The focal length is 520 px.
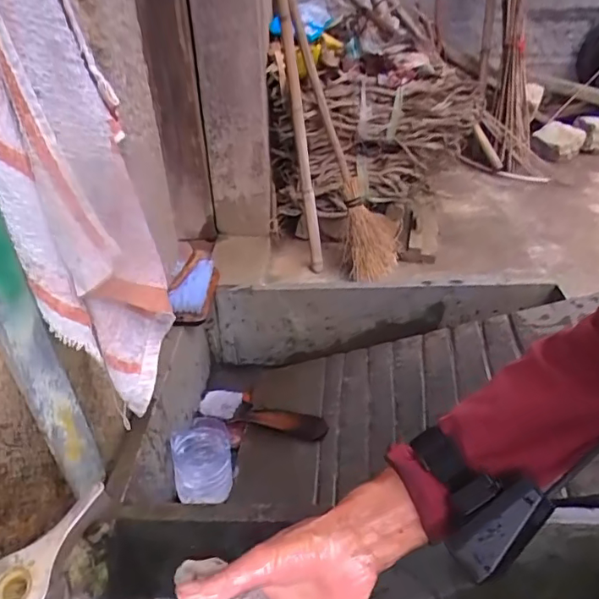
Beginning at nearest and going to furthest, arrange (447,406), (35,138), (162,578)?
(35,138) → (162,578) → (447,406)

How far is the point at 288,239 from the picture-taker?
2270mm

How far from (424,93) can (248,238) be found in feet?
3.091

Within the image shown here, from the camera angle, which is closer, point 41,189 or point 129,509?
point 41,189

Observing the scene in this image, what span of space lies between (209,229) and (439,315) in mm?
1561

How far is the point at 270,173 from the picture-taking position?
218.2 centimetres

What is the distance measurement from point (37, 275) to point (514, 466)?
36.3 centimetres

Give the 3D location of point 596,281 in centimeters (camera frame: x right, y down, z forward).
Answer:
(127.9, -7.8, 221.6)

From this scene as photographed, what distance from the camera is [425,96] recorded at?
6.364 ft

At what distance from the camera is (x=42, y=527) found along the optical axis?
42.4cm

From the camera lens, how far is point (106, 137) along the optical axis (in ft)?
1.199

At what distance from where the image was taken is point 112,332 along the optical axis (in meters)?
0.446

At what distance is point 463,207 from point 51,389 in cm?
259.4

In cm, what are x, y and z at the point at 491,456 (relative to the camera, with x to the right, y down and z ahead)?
(13.2, 10.8, 35.5)

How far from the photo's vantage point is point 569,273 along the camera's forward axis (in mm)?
2193

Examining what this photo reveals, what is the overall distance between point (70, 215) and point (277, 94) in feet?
6.008

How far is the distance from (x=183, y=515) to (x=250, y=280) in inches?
77.89

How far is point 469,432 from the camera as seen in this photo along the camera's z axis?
36.5 cm

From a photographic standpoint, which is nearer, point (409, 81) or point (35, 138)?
point (35, 138)

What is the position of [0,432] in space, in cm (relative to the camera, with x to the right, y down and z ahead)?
(-21.5, 9.6, 37.1)

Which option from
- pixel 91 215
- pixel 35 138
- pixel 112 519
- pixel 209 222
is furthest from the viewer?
pixel 209 222

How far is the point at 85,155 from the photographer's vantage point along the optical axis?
0.359 meters

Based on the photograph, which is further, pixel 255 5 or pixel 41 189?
pixel 255 5
